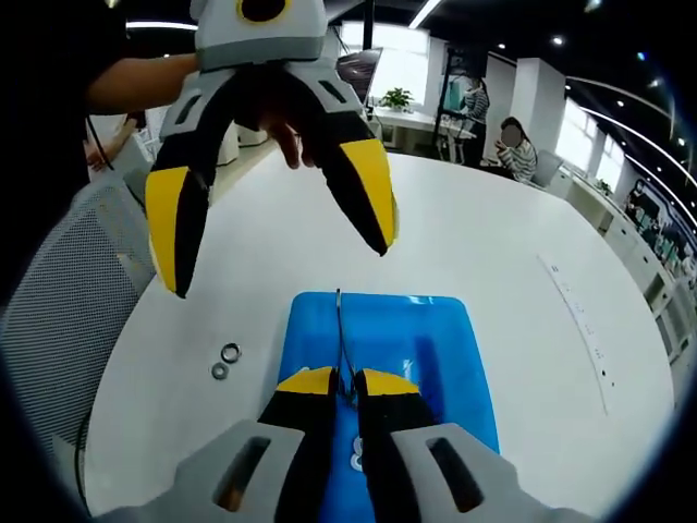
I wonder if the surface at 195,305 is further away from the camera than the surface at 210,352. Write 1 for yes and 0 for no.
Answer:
1
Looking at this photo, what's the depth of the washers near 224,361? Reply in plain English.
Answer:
About 159 mm from the camera.
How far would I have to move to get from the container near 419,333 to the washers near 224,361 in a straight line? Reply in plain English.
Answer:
Around 163 mm.
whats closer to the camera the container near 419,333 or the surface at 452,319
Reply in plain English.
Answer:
The surface at 452,319 is nearer.
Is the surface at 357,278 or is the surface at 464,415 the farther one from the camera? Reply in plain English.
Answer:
The surface at 357,278 is the farther one.
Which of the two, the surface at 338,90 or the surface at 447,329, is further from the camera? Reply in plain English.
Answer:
I'd go with the surface at 447,329.
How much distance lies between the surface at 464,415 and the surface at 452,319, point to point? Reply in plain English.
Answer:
Looks like 71 mm.
